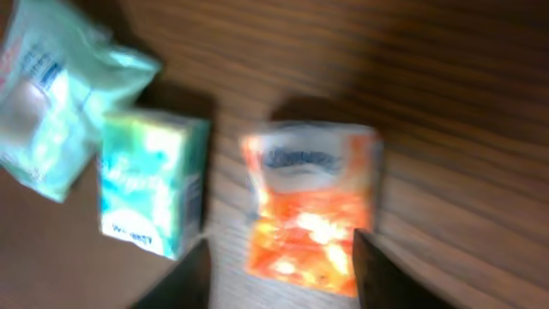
Operator: Would telling the robot to swing its gripper rightward in the camera frame send it toward it or away from it, with respect to the teal tissue pack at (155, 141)?
A. away from it
B. toward it
Robot: A. away from it
Operator: Suppose a robot must pull the teal tissue pack, not push it, so it ends up further off-centre in the image. Which side of the teal tissue pack should the gripper hold, left or right?
A. right
B. left
Robot: B. left
